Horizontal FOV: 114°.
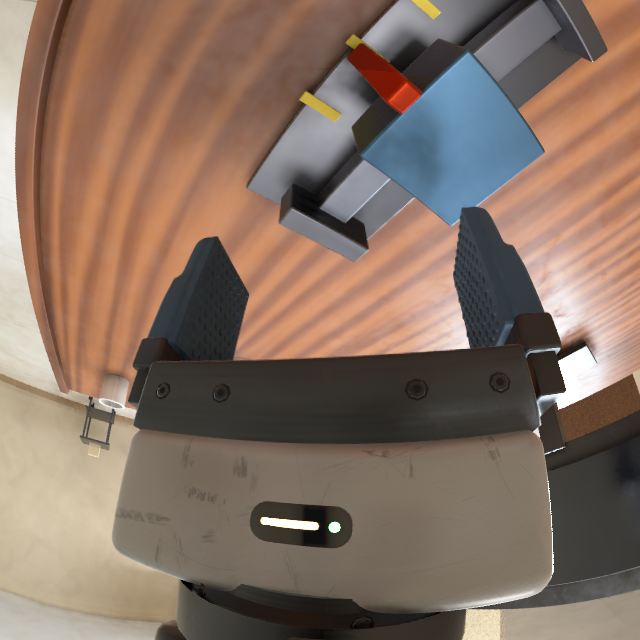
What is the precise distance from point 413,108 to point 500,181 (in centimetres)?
6.6

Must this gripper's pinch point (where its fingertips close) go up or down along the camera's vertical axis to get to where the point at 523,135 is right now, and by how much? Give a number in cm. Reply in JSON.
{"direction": "up", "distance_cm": 6.6}

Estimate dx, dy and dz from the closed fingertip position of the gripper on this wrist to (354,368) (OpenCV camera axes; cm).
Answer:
(-0.1, 3.7, -6.1)

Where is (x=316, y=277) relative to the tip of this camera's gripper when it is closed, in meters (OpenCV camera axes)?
(-0.012, -0.020, 0.224)

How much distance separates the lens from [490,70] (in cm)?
12.8

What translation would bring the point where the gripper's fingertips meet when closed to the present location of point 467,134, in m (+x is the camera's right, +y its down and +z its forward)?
(0.062, -0.062, -0.004)

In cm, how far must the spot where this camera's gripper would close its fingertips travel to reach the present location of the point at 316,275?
22.3

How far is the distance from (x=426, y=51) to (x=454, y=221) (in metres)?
0.10

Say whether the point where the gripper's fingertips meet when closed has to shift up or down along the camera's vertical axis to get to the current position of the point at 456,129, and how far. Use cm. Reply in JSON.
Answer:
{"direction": "up", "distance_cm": 6.3}

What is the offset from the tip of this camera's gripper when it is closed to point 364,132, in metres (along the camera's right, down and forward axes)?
(0.014, -0.068, 0.013)

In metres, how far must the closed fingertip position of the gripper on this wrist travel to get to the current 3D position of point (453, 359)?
0.08

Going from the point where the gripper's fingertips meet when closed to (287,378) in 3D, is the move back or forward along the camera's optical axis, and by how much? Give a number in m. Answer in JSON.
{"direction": "back", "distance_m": 0.059}

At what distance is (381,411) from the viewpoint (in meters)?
0.06

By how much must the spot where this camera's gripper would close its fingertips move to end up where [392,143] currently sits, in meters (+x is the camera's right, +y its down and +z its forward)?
(0.025, -0.056, 0.003)

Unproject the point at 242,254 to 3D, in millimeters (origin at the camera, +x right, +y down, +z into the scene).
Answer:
(-80, -67, 319)

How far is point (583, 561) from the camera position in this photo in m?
0.35

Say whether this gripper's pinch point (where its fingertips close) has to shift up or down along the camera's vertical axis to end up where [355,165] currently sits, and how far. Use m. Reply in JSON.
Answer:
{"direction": "up", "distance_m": 0.075}

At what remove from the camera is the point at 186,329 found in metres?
0.10

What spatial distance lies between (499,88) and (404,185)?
71 millimetres

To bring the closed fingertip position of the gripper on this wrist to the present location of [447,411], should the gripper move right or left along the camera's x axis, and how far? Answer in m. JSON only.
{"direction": "right", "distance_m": 0.016}
